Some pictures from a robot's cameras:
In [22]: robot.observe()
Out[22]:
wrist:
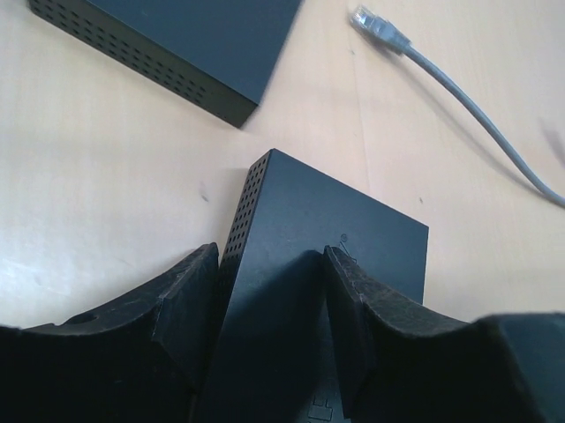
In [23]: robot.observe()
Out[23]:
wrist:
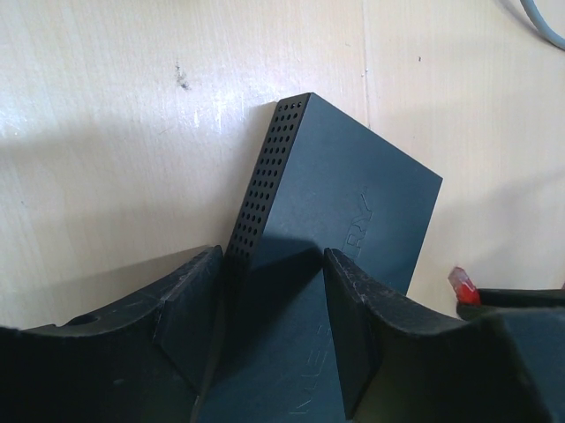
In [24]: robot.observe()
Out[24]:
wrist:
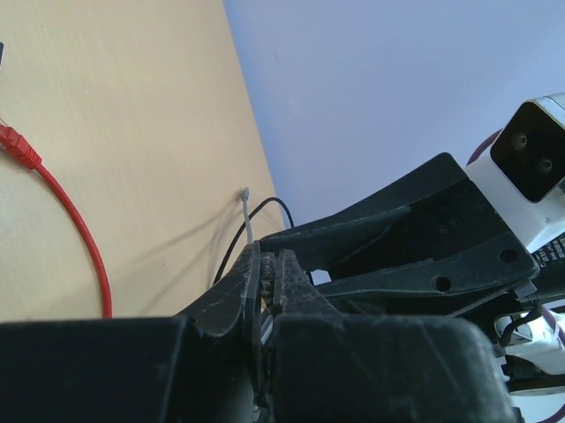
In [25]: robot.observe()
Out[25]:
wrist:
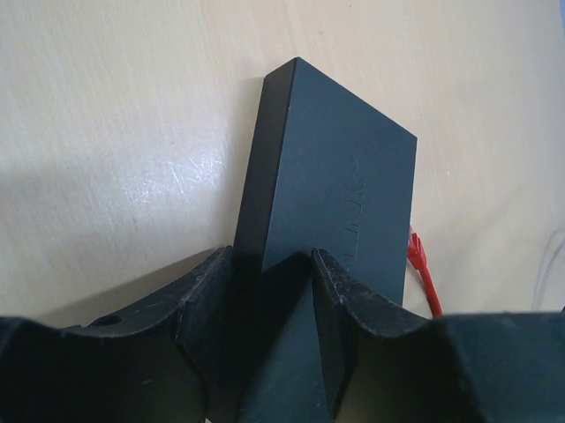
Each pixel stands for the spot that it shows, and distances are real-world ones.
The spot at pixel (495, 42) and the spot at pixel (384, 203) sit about 30.4 cm from each other.
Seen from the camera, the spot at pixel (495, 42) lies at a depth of 35.9 cm.
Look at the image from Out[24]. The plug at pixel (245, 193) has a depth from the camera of 60.5 cm.
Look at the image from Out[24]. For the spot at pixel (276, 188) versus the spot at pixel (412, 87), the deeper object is the spot at pixel (276, 188).
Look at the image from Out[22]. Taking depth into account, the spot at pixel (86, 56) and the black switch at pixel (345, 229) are 13.0 cm apart.
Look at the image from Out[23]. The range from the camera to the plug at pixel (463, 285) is 24.9 cm.
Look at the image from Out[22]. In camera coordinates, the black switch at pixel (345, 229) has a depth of 15.3 cm.
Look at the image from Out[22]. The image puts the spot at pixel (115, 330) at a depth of 6.5 cm.
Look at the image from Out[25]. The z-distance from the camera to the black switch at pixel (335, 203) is 15.8 cm.
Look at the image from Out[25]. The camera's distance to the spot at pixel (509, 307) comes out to 34.9 cm.
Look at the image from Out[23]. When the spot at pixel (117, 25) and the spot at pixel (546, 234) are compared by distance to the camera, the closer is the spot at pixel (117, 25).
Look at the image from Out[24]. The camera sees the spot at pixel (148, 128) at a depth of 39.2 cm.
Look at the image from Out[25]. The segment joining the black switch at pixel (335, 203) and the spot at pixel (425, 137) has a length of 14.3 cm.
